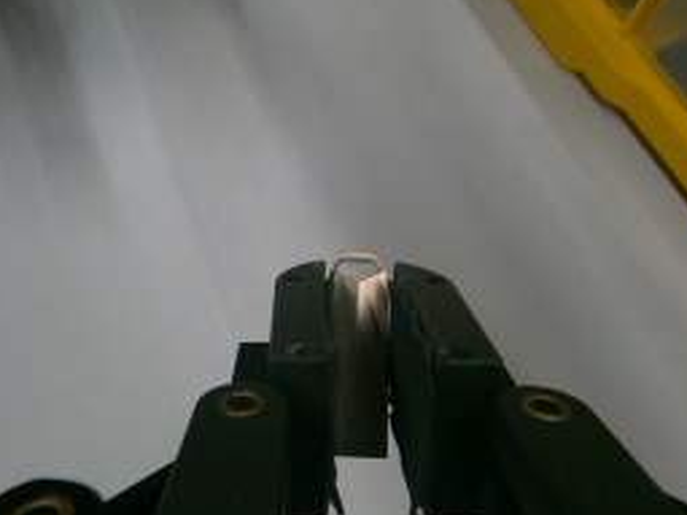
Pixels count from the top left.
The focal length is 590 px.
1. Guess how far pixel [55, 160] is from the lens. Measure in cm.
23.3 cm
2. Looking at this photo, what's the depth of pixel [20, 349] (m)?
0.199 m
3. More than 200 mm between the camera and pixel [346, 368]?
no
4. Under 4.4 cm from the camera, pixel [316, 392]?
no
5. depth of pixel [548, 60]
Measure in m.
0.260 m
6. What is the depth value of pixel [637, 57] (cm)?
22.9 cm
